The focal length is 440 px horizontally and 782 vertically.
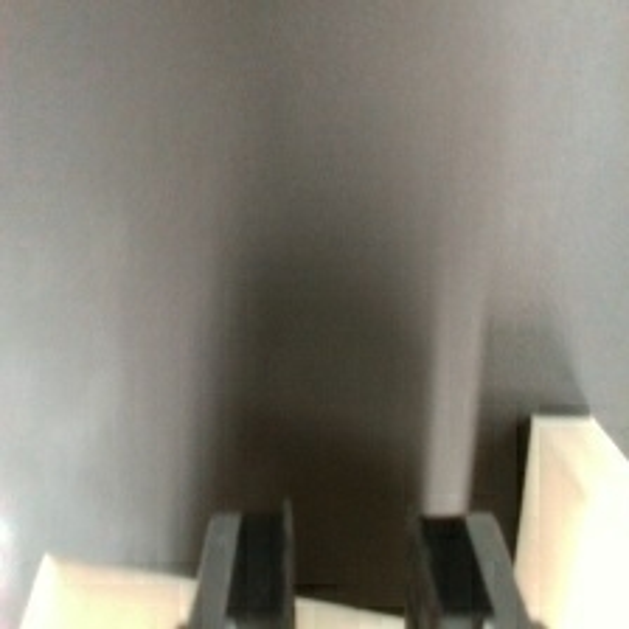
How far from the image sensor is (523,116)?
122mm

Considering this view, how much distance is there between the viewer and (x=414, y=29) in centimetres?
11.6

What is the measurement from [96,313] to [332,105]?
7.5cm

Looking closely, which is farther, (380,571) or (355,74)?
(380,571)

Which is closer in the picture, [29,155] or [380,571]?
[29,155]

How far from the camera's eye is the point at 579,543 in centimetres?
11.6

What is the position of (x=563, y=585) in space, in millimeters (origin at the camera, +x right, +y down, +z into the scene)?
(67, 43, 122)

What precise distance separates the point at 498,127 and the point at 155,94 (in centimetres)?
9.2

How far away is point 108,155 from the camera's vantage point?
119mm

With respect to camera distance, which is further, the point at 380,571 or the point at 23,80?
the point at 380,571

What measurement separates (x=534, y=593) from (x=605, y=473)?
1.25 inches

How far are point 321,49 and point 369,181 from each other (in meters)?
0.024

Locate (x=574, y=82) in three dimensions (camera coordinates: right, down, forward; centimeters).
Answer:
(6.9, -3.5, 12.1)

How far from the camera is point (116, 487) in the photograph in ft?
0.453

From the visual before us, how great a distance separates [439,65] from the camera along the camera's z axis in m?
0.118

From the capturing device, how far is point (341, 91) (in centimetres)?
11.8

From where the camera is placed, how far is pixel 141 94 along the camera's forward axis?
11.6 cm

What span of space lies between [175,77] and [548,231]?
0.107m

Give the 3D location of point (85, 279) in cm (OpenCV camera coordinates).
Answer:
(-6.6, -0.5, 12.5)

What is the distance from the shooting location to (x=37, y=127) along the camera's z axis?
0.384ft

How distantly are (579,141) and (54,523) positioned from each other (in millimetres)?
169
